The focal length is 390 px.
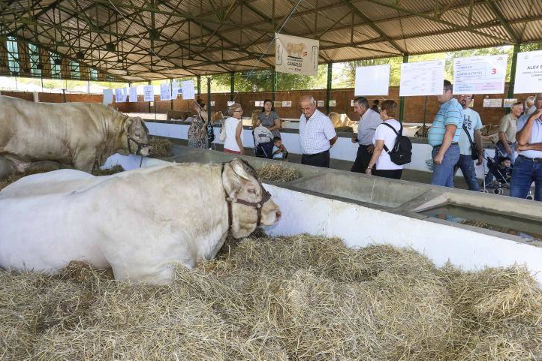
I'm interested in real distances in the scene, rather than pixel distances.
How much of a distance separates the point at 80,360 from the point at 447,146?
167 inches

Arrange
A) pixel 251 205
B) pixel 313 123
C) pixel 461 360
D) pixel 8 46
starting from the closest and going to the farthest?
pixel 461 360, pixel 251 205, pixel 313 123, pixel 8 46

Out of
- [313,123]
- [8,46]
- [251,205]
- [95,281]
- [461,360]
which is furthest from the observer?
[8,46]

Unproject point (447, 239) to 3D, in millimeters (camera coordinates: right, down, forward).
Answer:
(1339, 449, 2934)

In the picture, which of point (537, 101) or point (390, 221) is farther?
point (537, 101)

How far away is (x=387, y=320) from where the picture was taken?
217 cm

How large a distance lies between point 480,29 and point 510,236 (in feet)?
42.4

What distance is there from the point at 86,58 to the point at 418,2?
20.7 metres

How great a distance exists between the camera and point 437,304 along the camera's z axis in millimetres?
2310

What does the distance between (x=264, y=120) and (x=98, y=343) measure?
21.1 ft

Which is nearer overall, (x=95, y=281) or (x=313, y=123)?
(x=95, y=281)

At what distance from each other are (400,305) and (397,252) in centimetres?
80

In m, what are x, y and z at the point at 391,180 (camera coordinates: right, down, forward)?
(1.32, 0.00, 4.25)

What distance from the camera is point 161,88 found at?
1252cm

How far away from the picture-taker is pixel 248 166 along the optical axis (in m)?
3.06

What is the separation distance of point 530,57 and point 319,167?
2.61 meters

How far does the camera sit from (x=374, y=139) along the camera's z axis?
16.3ft

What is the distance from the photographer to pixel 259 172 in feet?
16.0

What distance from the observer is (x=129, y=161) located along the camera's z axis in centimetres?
709

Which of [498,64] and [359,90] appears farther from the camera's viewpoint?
[359,90]

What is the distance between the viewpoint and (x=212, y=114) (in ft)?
79.6

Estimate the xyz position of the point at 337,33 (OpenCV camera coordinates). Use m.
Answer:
(2.72, -6.02, 15.87)

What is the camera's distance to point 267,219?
3108 millimetres
